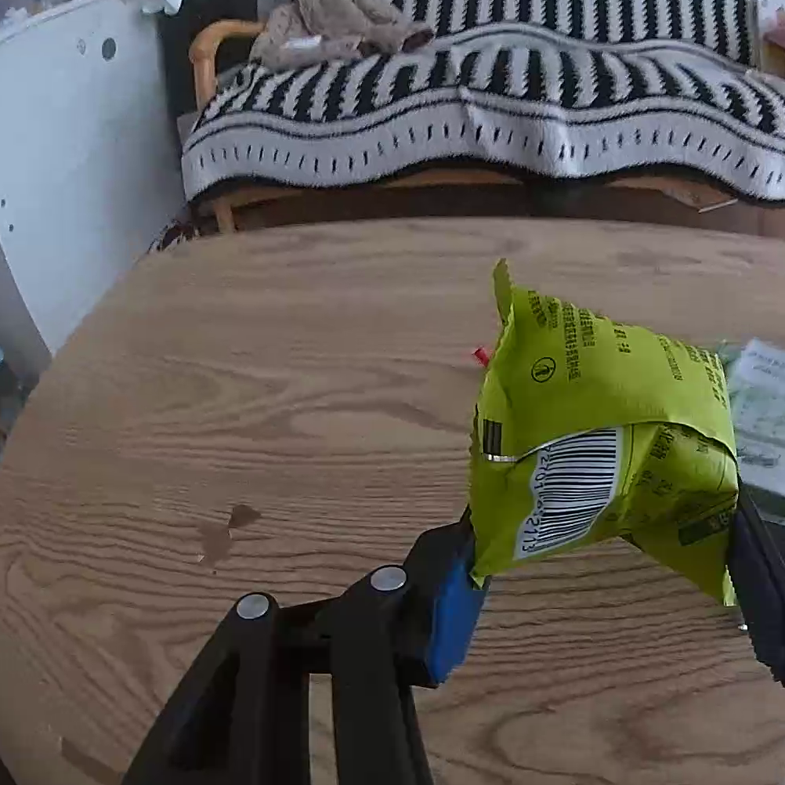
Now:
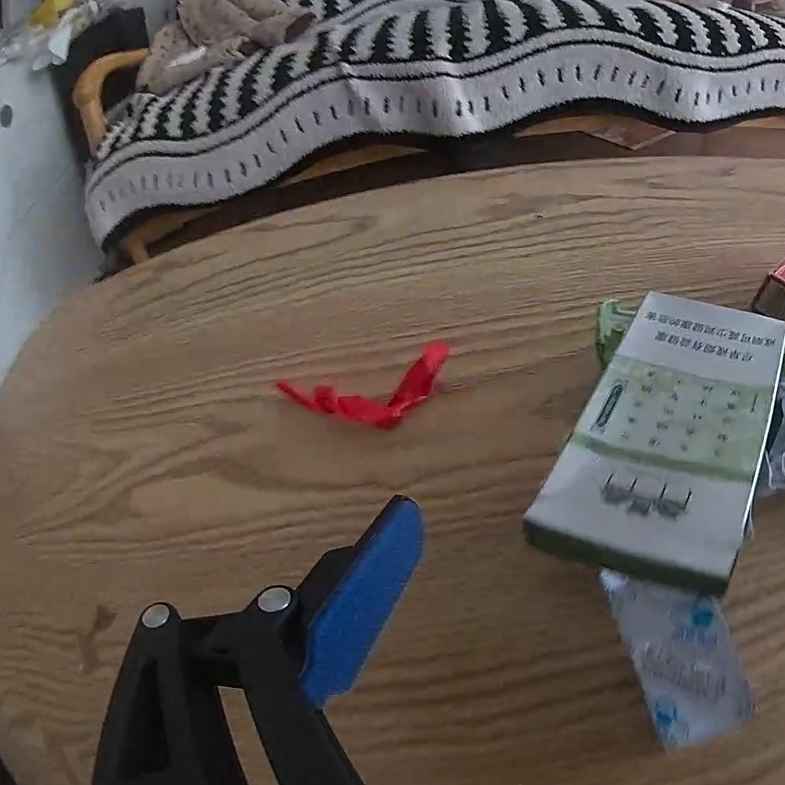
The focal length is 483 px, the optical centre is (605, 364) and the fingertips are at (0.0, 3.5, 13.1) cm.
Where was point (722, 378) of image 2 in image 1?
out of view
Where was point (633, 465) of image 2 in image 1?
[743, 438]
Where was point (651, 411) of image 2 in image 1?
[753, 410]
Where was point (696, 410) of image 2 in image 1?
[781, 413]
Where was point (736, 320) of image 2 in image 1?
out of view
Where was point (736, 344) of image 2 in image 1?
out of view
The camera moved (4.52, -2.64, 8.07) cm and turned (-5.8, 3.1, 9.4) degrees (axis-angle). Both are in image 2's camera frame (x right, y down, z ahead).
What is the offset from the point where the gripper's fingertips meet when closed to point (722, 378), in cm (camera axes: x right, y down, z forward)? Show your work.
Same point in image 1: out of view, so can't triangulate
Depth: about 15.2 cm
Right of the camera = (x - centre x) * depth / focal length = (722 - 605) * 15.2 / 483 = 3.7 cm
Down from the camera = (y - centre y) * depth / focal length = (378 - 364) * 15.2 / 483 = 0.4 cm
Offset = (right, down, depth) - fingertips = (3.7, 0.4, 15.2) - (0.0, 3.5, 13.1) = (3.7, -3.1, 2.1) cm
Would closing now pinch that exact spot? no
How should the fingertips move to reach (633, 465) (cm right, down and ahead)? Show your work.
Same point in image 1: (743, 438)
Lens distortion: small
Without the rotation = (743, 438) rotated by (5.8, -3.1, -9.4) degrees = (720, 367)
Disparity in y = 367 - 465 = -98 px
Pixels from centre = 367 - 364 = 3 px
Depth = (focal length * move down - pixels from centre * move ahead) / disparity = (483 * (-2.64) - 3 * 8.07) / (-98) = (-1275.12 - 24.21) / (-98) = -1299.33 / (-98) = 13.3 cm
Right of the camera = (x - centre x) * depth / focal length = (633 - 605) * 13.3 / 483 = 0.8 cm
Down from the camera = (y - centre y) * depth / focal length = (465 - 364) * 13.3 / 483 = 2.8 cm
Offset = (right, down, depth) - fingertips = (0.8, 2.8, 13.3) - (0.0, 3.5, 13.1) = (0.8, -0.7, 0.2) cm
Would closing now pinch that exact spot? yes
